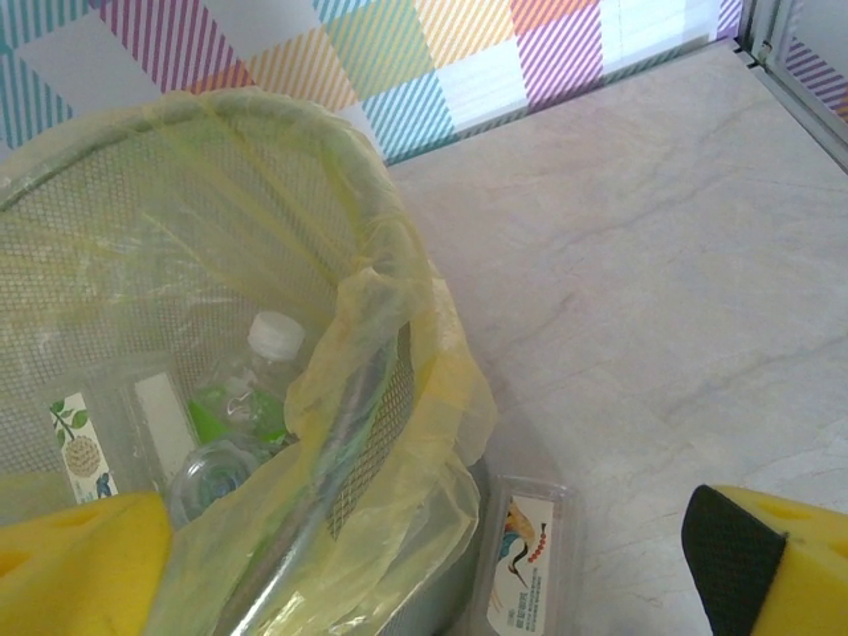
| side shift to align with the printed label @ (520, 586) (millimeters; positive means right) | 56 |
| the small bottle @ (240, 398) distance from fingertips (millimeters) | 236 |
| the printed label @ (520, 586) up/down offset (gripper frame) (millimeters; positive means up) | -193 |
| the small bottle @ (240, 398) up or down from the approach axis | down |
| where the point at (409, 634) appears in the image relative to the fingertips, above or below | below |
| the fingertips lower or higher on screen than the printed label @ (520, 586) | higher |
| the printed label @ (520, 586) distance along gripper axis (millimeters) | 129 |
